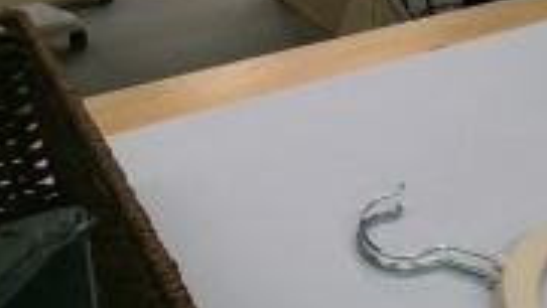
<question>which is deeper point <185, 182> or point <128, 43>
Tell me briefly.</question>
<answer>Point <128, 43>, by depth.</answer>
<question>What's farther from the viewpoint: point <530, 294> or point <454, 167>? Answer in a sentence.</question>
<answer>It would be point <454, 167>.</answer>
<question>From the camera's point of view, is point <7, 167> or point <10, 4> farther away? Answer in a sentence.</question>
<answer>It would be point <10, 4>.</answer>
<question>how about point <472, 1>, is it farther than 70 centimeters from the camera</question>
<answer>yes</answer>
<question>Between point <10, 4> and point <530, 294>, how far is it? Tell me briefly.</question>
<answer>Best guess: 133.1 centimeters.</answer>
